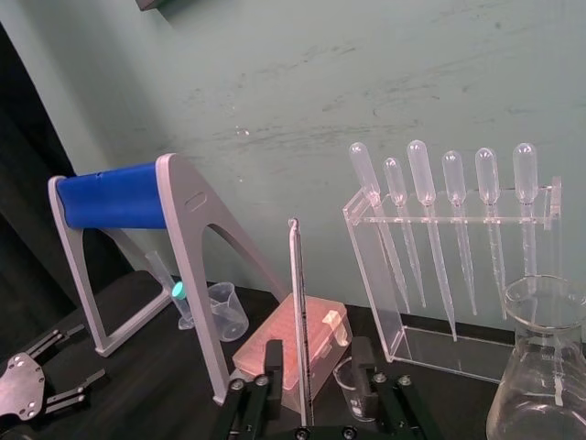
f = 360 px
distance from camera to the spot at pixel (41, 173) ... 83.6 centimetres
distance from camera to the spot at pixel (472, 415) ... 31.4 centimetres
distance from camera to the spot at pixel (501, 354) ... 34.9 centimetres
distance from camera to the spot at pixel (108, 113) ... 104.6 centimetres
distance from camera to the spot at pixel (54, 123) ... 125.0 centimetres
